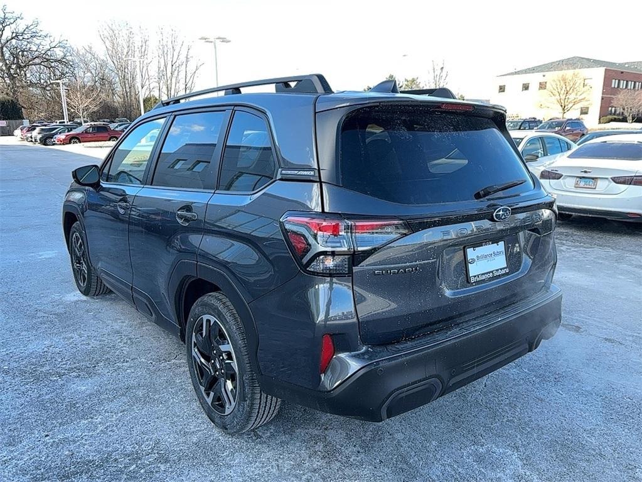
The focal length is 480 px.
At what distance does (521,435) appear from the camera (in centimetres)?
274

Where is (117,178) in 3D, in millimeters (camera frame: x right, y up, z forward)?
(-1676, 511, 3980)

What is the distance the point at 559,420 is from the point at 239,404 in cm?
189

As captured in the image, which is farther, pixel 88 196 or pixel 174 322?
pixel 88 196

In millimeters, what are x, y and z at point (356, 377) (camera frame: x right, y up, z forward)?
(152, -579, 2059)

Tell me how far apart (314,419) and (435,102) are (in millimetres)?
1926

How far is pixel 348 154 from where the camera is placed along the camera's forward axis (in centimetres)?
219

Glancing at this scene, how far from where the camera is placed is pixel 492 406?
9.93ft

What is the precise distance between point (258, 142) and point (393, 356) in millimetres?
1295

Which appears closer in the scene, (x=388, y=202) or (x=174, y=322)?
(x=388, y=202)

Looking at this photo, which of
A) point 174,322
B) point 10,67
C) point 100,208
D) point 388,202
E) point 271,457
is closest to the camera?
point 388,202

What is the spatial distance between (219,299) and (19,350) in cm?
216

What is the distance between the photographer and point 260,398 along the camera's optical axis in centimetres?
254

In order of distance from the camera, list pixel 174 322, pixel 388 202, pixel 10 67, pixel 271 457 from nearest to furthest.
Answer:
1. pixel 388 202
2. pixel 271 457
3. pixel 174 322
4. pixel 10 67

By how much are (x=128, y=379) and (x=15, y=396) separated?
683 millimetres

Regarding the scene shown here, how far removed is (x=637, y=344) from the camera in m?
3.84

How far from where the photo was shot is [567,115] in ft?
233

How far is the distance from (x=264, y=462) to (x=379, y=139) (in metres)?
1.74

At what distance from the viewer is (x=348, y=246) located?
6.68 ft

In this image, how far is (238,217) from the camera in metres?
2.46

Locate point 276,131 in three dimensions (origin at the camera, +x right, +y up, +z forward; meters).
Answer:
(-0.22, 0.55, 2.43)

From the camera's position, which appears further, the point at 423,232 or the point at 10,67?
the point at 10,67

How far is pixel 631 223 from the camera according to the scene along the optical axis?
8.28 m
